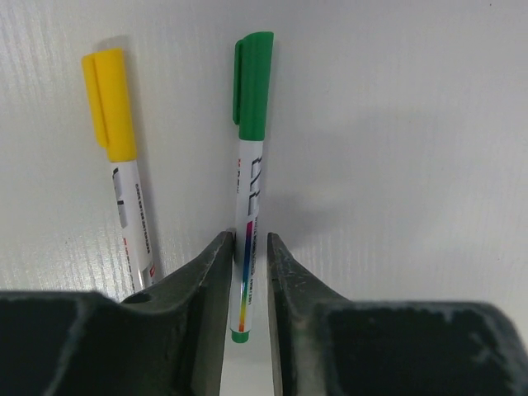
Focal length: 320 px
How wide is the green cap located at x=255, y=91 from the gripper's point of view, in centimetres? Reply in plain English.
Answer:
From the image, the width of the green cap located at x=255, y=91 is estimated at 1.4 cm.
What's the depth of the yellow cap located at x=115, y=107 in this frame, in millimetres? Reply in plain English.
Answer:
The yellow cap located at x=115, y=107 appears at a camera distance of 120 mm.
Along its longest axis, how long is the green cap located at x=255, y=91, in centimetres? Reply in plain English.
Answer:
At full length, the green cap located at x=255, y=91 measures close to 4.1 cm.
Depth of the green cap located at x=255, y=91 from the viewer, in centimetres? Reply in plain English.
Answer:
Measured from the camera, the green cap located at x=255, y=91 is 12.9 cm away.
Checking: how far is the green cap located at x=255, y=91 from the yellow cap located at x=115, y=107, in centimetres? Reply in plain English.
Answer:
The distance from the green cap located at x=255, y=91 to the yellow cap located at x=115, y=107 is 5.3 cm.
